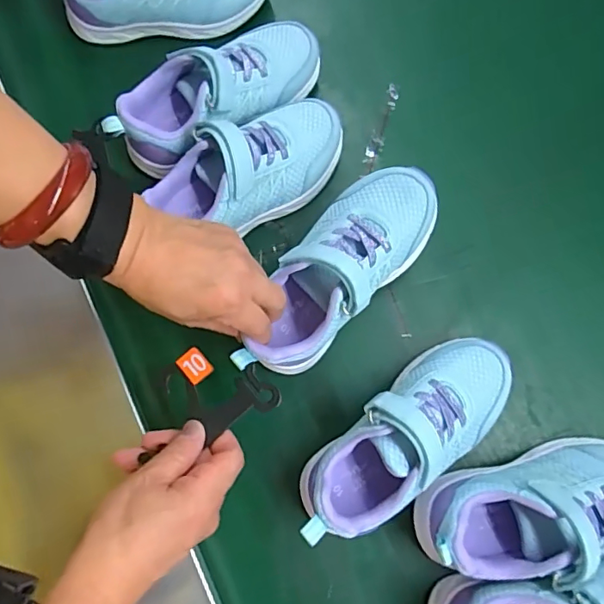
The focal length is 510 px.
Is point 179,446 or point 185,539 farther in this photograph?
point 179,446

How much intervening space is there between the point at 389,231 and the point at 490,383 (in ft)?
0.45

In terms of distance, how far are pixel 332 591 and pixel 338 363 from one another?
6.84 inches

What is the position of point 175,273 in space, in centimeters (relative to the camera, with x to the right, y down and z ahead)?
(-7.6, -1.7, 30.8)

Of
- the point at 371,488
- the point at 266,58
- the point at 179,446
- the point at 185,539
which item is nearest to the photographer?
the point at 185,539

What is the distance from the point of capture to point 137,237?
0.30 meters

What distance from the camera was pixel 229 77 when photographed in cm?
41.2

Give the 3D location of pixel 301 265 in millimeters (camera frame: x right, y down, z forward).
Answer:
(0, -26, 360)

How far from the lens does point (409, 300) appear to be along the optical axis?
43.8 centimetres

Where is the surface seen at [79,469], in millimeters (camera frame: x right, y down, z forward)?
(-196, 147, 451)

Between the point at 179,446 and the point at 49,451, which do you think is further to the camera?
the point at 49,451

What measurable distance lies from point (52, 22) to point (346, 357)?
1.431 ft

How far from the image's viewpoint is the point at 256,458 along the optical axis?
1.340 feet

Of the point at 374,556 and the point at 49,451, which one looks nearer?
the point at 374,556

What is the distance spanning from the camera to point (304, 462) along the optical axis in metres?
0.41

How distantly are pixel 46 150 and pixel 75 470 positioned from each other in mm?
302

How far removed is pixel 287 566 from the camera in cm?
38.8

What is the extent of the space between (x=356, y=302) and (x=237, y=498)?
183 millimetres

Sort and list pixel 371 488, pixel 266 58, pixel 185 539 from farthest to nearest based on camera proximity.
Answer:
pixel 266 58 > pixel 371 488 > pixel 185 539

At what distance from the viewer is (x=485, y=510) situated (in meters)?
0.38

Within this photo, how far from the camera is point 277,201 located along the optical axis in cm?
42.6

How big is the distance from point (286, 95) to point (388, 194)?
0.14m

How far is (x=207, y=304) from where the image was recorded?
0.31m
